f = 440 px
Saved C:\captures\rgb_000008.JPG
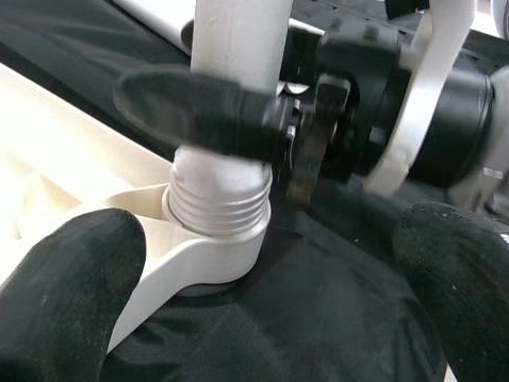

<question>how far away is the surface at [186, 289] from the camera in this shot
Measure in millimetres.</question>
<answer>229</answer>
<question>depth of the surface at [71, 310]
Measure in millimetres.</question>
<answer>63</answer>
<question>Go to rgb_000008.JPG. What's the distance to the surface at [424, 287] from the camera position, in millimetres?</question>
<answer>89</answer>
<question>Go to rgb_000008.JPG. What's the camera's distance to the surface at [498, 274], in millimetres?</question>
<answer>70</answer>
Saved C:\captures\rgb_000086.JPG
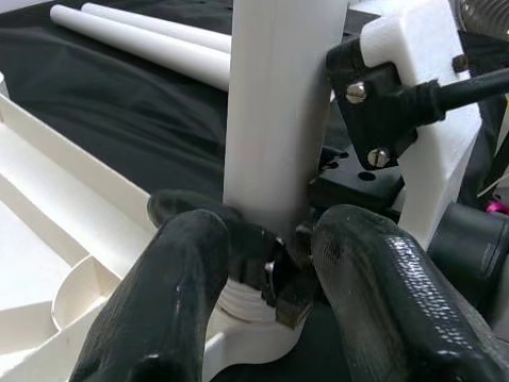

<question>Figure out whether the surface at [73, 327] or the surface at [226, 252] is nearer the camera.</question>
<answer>surface at [226, 252]</answer>
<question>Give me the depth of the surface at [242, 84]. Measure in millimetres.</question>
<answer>152</answer>
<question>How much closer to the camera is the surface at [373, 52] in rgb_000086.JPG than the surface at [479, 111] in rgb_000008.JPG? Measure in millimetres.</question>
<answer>25</answer>
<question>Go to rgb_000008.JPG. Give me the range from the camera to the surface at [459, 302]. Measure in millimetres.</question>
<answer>76</answer>
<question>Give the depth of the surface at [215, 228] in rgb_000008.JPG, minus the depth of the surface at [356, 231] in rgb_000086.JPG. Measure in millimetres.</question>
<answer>129</answer>
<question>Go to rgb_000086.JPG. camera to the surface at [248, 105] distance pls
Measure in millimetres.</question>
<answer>153</answer>
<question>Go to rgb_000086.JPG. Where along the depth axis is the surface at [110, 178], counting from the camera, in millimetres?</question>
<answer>270</answer>
